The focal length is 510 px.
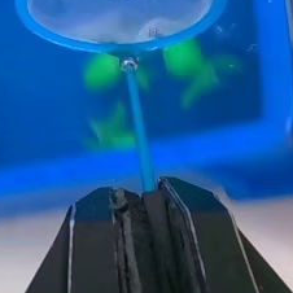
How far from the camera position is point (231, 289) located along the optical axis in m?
0.061

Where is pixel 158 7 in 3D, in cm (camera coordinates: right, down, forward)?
(0.4, -5.1, 18.9)

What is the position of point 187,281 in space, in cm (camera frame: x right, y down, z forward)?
(0.5, 1.7, 6.4)

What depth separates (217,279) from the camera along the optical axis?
6.2 cm

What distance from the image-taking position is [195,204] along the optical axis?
7.4cm

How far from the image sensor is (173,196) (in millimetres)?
78

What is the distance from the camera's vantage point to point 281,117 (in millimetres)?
169

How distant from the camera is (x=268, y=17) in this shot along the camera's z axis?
7.05 inches

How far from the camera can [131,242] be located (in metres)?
0.069

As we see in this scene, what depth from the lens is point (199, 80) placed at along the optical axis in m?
0.233

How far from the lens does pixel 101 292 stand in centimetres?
6.1
